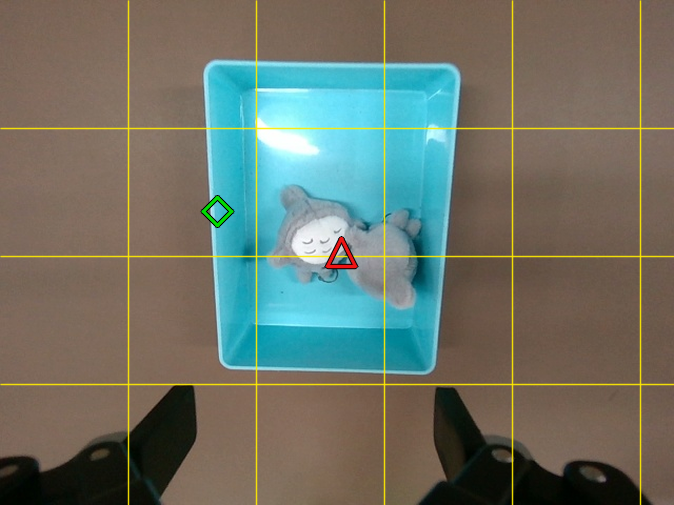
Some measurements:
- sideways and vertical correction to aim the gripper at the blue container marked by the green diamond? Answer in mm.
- The in-plane displacement between the gripper axis and the blue container marked by the green diamond amounts to 118 millimetres left and 86 millimetres up.
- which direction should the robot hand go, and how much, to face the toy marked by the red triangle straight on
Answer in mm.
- You point straight at the toy marked by the red triangle after moving 11 millimetres right and 40 millimetres up.
